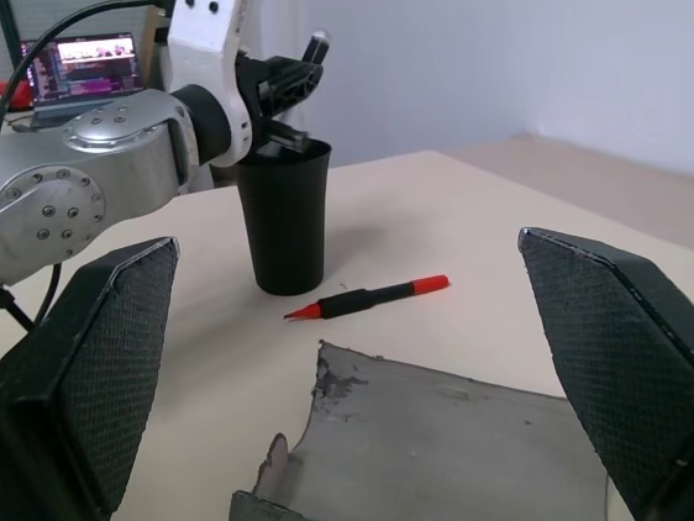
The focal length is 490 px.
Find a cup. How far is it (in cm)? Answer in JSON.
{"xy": [290, 240], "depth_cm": 37.9}
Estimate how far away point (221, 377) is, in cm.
31.6
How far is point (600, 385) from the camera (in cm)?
7.4
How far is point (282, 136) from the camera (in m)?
0.35
